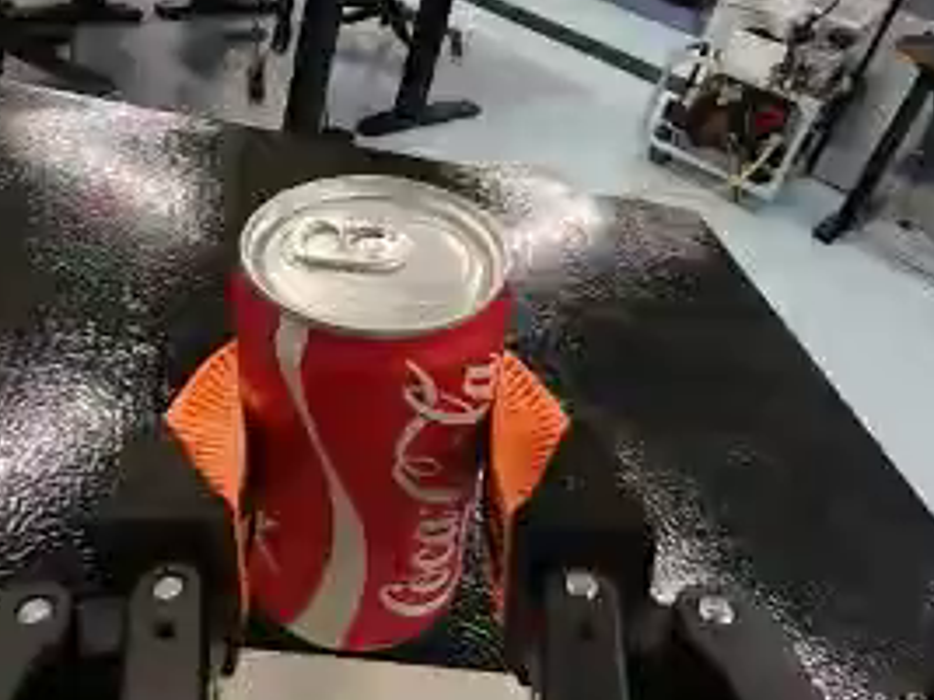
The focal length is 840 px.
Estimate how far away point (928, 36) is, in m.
2.79
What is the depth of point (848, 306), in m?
2.36
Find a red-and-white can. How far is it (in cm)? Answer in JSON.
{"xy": [372, 278], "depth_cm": 17.3}
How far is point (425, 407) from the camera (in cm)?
17.0
